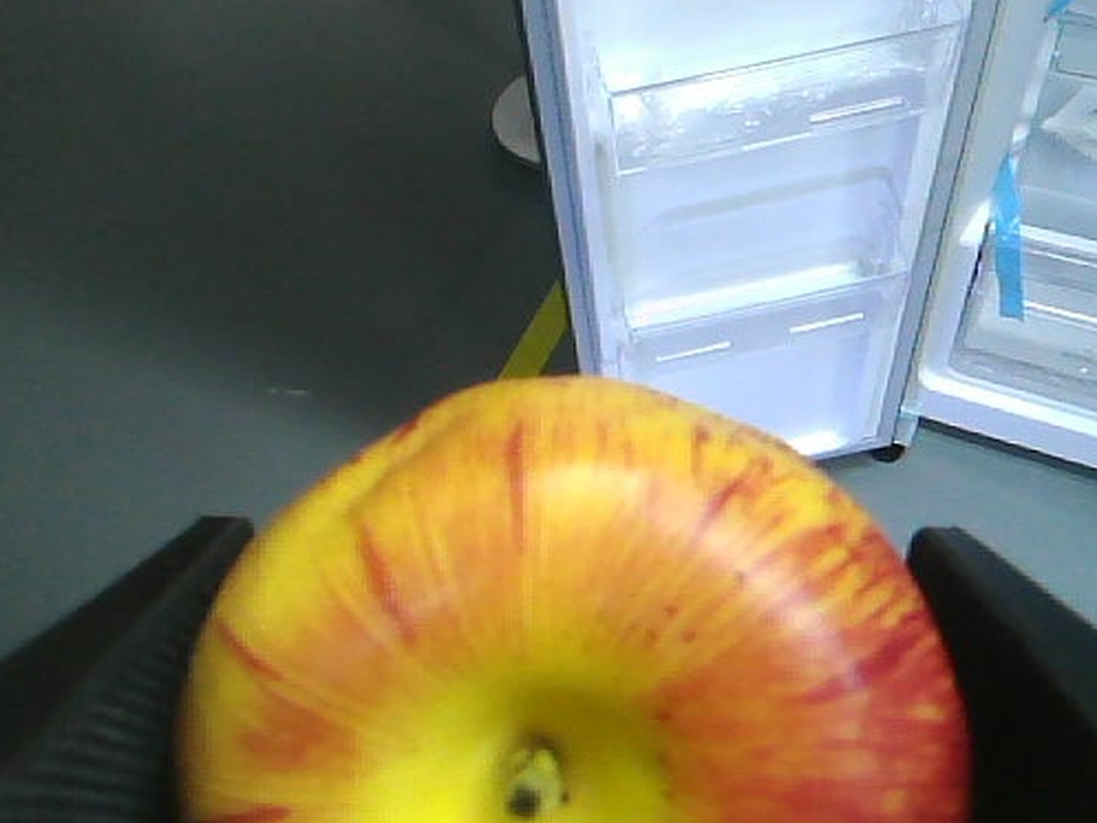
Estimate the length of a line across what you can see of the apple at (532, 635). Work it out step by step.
Actual span ≈ 6.3 cm
Edge pixels: (201, 635), (936, 635)
Apparent span = 936 − 201 = 735 px
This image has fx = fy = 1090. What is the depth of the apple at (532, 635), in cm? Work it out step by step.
Depth = focal length × actual span ÷ apparent span = 1090 × 6.3 ÷ 735 = 9.3 cm
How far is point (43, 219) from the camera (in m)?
1.906
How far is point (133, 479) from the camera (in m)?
1.539
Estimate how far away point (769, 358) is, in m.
1.193
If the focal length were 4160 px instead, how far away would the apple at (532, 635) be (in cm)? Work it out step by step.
Depth = focal length × actual span ÷ apparent span = 4160 × 6.3 ÷ 735 = 35.7 cm
